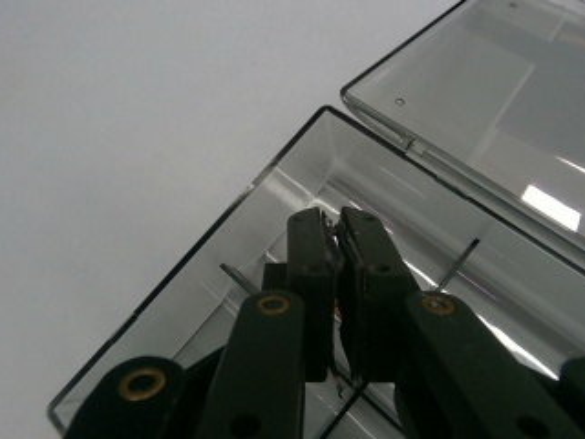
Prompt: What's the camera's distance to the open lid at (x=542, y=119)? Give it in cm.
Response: ~16.0 centimetres

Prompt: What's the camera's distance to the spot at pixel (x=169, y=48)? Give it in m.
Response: ~0.212 metres

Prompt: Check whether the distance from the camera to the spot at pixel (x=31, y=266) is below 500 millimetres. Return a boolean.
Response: true

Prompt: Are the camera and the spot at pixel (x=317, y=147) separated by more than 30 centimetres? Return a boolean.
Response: false

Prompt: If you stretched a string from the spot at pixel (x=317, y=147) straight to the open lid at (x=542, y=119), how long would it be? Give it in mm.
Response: ~95 millimetres

